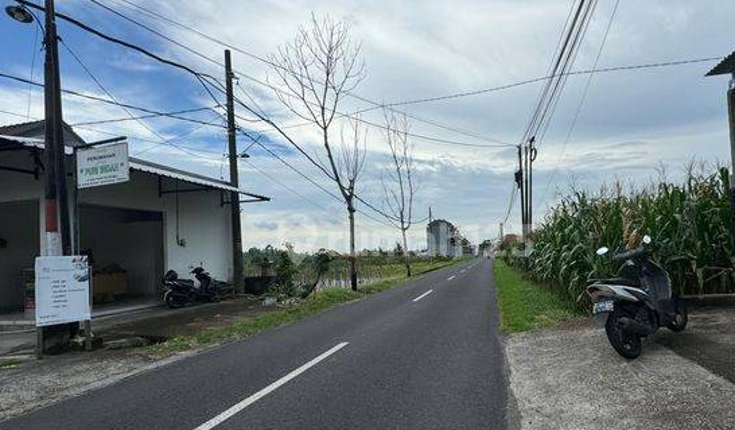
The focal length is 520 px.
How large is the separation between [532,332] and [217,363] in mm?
5049

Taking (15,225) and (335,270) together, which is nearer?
(15,225)

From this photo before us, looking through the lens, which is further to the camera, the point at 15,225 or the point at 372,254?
the point at 372,254

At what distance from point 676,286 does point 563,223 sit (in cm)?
351

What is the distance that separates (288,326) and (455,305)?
490 cm

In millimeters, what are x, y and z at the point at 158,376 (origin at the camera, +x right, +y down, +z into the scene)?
(-2777, 2166, 7034)

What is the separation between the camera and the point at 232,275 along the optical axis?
64.6 ft

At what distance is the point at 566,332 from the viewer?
26.1 ft

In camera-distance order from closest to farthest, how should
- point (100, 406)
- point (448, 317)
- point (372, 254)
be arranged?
1. point (100, 406)
2. point (448, 317)
3. point (372, 254)

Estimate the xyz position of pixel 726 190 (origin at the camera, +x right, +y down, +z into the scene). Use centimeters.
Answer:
(644, -44, 888)

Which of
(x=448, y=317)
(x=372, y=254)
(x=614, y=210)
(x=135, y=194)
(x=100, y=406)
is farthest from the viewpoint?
(x=372, y=254)

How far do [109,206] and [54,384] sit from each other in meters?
9.62

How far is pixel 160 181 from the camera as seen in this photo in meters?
17.4

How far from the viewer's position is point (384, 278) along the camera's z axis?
30.9 metres

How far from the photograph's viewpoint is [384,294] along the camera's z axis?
1915cm

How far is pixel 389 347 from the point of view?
8144mm

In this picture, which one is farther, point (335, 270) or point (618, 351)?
point (335, 270)

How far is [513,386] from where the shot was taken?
5577 millimetres

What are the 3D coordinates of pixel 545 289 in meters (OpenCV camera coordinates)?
(5.17, 2.15, 14.57)

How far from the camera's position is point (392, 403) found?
16.8 ft

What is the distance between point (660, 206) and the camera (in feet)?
30.0

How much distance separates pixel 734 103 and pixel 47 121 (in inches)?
463

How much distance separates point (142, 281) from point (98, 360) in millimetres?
13211
